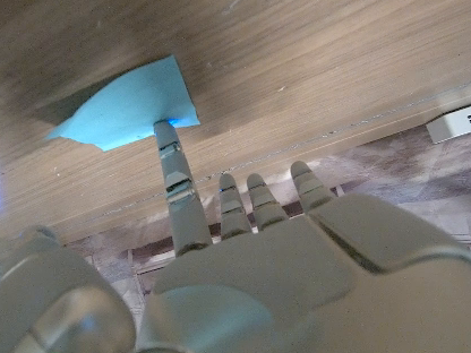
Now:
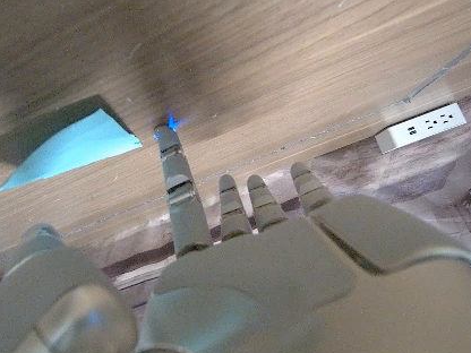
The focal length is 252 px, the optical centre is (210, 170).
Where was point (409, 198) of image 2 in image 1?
[463, 193]
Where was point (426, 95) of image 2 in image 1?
out of view
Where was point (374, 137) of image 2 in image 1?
[425, 125]
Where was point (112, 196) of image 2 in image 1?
[158, 175]
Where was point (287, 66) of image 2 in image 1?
[374, 30]
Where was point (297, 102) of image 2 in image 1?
[366, 77]
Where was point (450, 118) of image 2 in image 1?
out of view
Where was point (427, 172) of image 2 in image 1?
out of view
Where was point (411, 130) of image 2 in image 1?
out of view
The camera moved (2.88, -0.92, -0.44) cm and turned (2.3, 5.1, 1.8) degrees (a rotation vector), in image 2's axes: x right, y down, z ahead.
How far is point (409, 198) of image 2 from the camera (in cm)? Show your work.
Match in image 1: (463, 193)
Lens distortion: small
Without the rotation = (463, 193) rotated by (-2.3, -5.1, -1.8) degrees = (423, 194)
Disparity in x = 423 - 409 = 14 px
Pixels from centre = 423 - 210 = 213 px
Depth = (focal length × move right - pixels from centre × move ahead) / disparity = (252 × 2.88 - 213 × (-0.44)) / 14 = (725.76 - (-93.72)) / 14 = 819.48 / 14 = 58.5 cm
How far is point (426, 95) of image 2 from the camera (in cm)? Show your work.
Match in image 1: out of view, so can't triangulate
Depth by eye ≈ 38.5 cm
